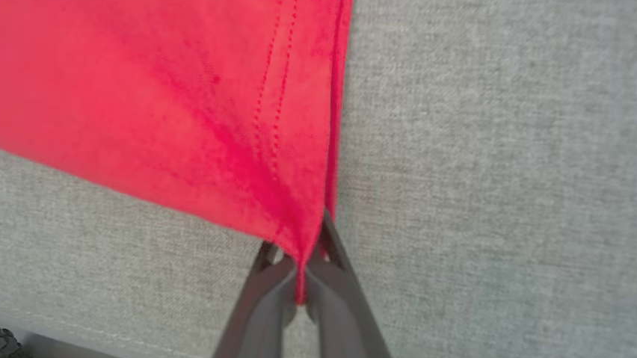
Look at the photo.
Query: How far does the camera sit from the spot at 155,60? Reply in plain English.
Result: The spot at 155,60 sits about 0.113 m away.
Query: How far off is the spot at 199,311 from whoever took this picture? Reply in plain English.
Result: Roughly 0.123 m from the viewpoint.
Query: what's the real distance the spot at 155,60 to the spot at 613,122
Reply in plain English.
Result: About 0.128 m apart.
